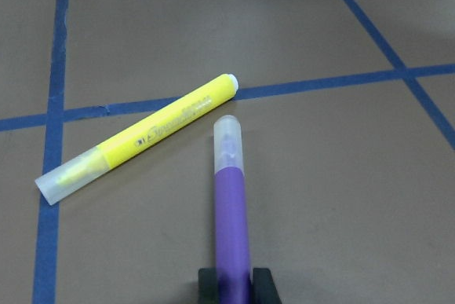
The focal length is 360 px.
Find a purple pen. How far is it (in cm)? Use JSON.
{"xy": [232, 242], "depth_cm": 15.8}
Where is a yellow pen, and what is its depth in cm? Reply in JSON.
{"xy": [81, 170], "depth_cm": 19.1}
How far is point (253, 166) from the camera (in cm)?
20.5
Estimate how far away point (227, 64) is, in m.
0.256
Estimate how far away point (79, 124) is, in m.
0.221
